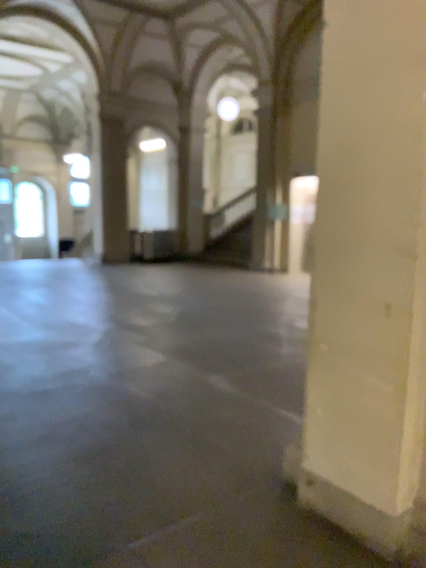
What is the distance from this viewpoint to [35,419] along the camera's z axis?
3.60 metres

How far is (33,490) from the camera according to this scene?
2.70 meters

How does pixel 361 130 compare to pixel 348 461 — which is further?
pixel 348 461

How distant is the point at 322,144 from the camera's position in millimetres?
2361

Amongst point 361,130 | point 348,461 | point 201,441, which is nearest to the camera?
point 361,130

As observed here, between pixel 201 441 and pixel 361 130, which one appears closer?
pixel 361 130

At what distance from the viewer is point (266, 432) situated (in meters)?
3.50

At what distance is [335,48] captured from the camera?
2.26m

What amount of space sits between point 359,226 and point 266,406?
7.12ft

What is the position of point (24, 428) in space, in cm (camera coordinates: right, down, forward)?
(-135, 104, 345)

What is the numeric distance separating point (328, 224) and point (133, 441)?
2.00 metres

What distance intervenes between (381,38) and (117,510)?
260cm

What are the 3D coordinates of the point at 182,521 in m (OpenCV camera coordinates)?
(-0.16, 1.22, 2.46)

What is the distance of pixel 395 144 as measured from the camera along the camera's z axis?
2049 millimetres

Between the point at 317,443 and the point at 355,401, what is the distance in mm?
367

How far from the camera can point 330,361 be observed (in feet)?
7.91

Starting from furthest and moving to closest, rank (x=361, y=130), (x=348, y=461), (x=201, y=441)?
1. (x=201, y=441)
2. (x=348, y=461)
3. (x=361, y=130)

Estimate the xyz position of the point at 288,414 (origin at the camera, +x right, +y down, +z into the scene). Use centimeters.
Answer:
(59, 104, 381)

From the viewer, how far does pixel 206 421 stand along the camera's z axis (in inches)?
143

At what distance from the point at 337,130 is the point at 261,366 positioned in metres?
3.06

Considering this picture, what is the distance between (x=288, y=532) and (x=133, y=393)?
209 cm

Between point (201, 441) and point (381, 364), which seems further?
point (201, 441)

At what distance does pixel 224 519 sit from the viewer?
2.48m
